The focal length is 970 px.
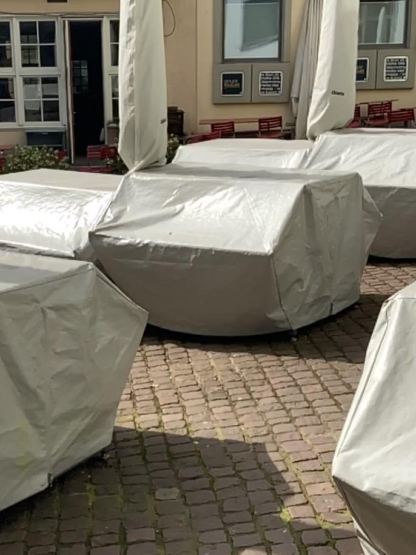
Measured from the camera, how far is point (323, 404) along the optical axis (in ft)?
14.5

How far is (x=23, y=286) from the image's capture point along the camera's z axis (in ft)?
11.2

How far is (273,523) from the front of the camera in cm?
327

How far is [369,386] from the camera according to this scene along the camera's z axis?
2.21 m

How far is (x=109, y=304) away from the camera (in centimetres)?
382

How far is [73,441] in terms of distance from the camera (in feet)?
12.2

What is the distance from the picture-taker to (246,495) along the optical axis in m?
3.51
